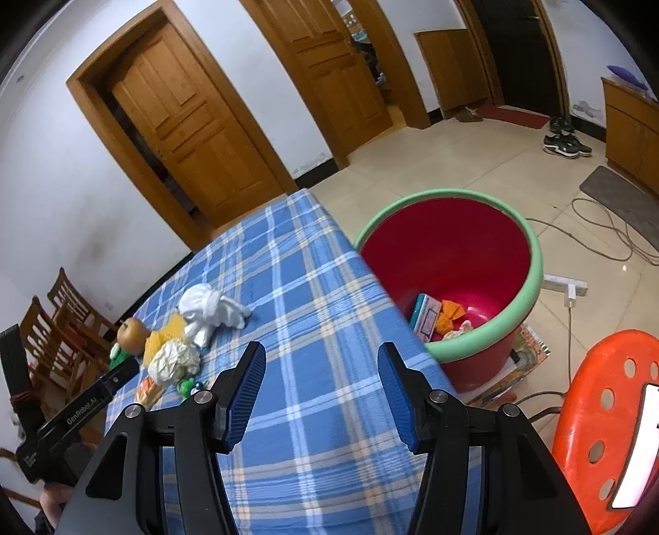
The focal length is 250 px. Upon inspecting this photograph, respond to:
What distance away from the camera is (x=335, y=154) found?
5.841 feet

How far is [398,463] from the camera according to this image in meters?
0.134

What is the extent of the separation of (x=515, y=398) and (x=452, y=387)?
575mm

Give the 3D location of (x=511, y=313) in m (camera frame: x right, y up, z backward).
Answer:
(0.154, -0.026, -0.166)

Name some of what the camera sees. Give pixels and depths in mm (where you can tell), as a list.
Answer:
- power strip (564, 284)
- orange stool (606, 416)
- red bin (536, 264): 175 mm

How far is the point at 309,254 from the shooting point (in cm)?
32.8

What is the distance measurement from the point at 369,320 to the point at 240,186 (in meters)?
2.067

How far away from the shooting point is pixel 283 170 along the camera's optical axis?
68.61 inches

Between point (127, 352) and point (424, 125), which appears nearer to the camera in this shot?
point (127, 352)

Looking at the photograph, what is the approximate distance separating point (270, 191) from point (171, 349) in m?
1.964

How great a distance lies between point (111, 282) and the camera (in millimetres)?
1695

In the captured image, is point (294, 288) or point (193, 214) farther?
point (193, 214)

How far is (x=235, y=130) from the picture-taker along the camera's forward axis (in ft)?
5.281

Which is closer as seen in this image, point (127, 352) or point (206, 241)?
point (127, 352)

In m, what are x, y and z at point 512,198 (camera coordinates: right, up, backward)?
(0.890, 0.393, -0.911)

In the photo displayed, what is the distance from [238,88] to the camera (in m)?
1.259

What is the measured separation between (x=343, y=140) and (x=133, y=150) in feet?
5.727

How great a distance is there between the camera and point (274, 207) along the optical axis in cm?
47.3
